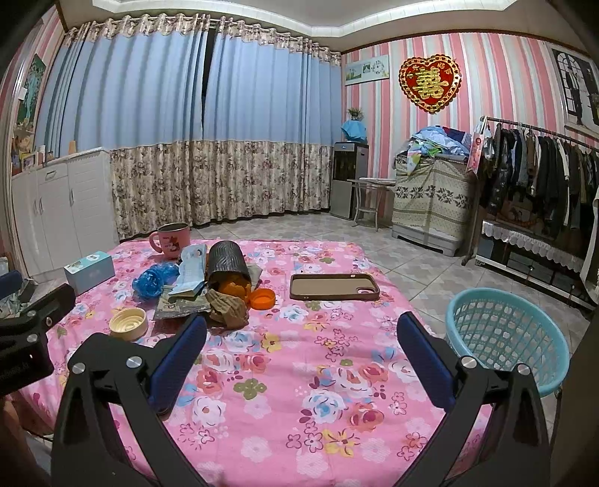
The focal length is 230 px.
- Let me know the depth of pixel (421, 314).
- Around 104.2 cm.
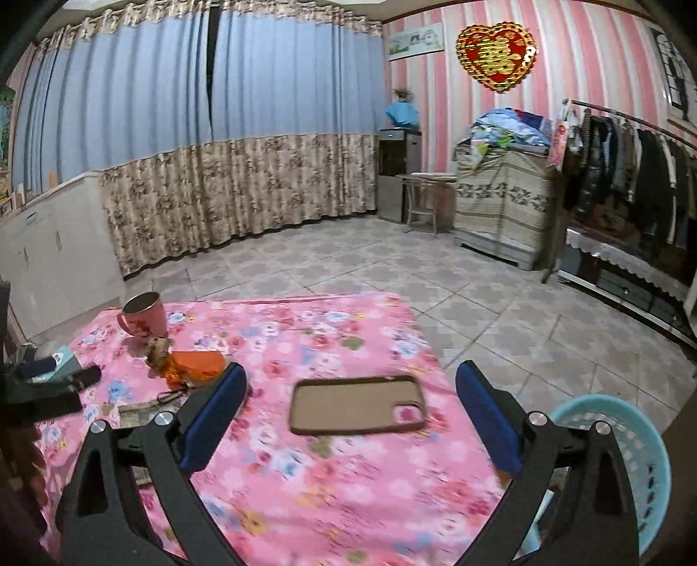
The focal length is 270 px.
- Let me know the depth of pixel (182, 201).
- Around 185.1 cm.
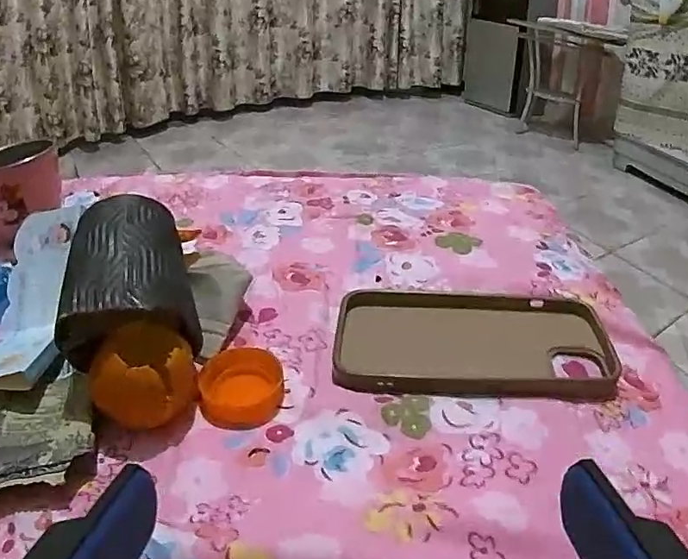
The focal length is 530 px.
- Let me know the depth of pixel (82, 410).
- Around 21.3 cm.
